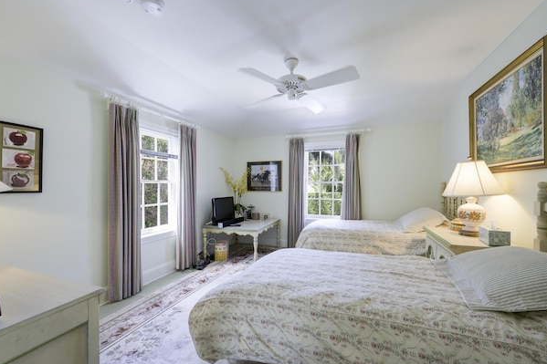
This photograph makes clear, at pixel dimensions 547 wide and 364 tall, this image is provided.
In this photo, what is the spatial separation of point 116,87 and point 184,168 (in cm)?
132

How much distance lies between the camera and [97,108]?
235 centimetres

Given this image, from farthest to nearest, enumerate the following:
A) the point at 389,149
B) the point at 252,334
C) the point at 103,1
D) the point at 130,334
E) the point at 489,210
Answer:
the point at 389,149
the point at 489,210
the point at 130,334
the point at 103,1
the point at 252,334

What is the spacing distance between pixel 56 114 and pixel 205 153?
2.16 meters

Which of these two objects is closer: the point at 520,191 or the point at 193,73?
the point at 520,191

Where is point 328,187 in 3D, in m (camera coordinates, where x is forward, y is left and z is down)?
(4.54, -1.06, 0.11)

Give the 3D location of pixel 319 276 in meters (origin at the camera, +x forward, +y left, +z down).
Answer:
(1.48, -0.29, 0.61)

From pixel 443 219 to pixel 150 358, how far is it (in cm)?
332

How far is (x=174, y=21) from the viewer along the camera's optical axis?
1.77 metres

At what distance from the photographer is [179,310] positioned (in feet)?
7.32

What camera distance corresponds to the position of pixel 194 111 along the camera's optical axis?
341cm

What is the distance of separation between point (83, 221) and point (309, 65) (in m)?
2.73

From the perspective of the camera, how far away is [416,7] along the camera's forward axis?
5.49 feet

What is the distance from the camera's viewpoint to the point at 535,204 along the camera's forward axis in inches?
61.4

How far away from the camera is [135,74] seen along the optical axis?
92.7 inches

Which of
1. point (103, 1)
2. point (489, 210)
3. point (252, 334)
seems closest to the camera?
point (252, 334)

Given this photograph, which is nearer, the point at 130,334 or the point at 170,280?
the point at 130,334

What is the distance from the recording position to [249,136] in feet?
15.9

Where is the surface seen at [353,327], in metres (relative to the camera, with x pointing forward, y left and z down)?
(1.08, -0.38, 0.69)

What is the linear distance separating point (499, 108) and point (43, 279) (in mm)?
3374

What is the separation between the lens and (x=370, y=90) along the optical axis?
3.08 metres

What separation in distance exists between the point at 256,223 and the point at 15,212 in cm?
292

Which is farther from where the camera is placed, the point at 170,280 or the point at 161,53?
the point at 170,280
